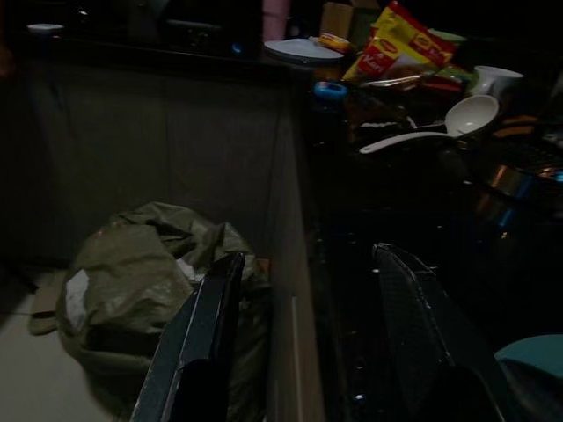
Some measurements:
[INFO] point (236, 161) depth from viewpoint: 106.2 cm.
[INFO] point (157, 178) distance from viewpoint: 108.1 cm.
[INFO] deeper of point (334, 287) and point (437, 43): Point (437, 43).
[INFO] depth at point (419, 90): 84.8 cm.
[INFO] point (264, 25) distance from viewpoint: 109.2 cm.
